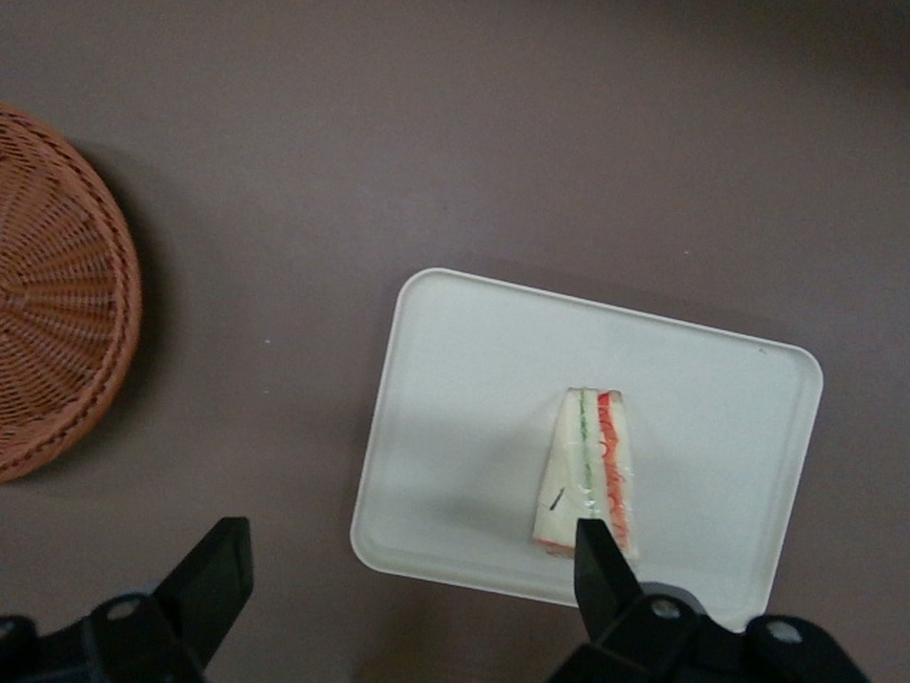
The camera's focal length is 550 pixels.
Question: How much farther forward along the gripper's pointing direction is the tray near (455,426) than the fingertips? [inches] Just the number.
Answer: 12.1

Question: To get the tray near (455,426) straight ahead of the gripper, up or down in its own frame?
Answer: down

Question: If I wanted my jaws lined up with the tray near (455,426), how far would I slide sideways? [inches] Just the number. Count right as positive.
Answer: +0.4

